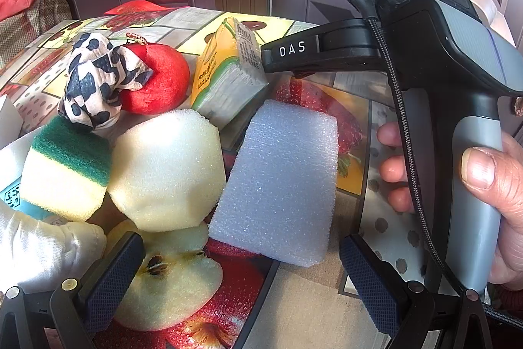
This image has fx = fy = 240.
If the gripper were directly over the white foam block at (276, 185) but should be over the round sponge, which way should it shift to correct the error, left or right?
left
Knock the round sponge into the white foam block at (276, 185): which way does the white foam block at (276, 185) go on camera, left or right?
right
